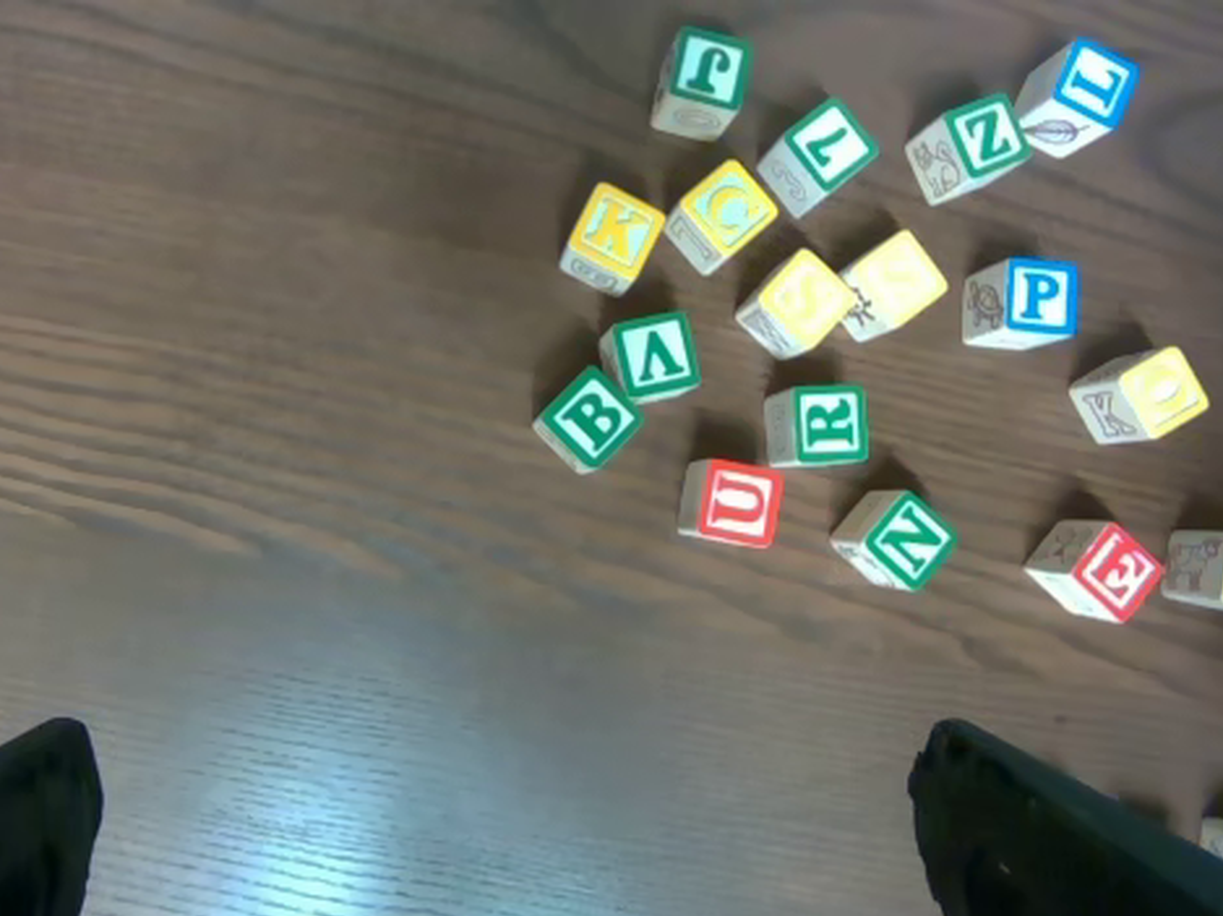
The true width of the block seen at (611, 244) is 0.030 m.
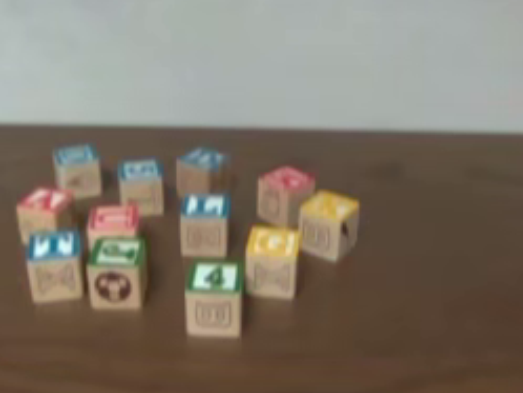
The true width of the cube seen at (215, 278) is 0.029 m.
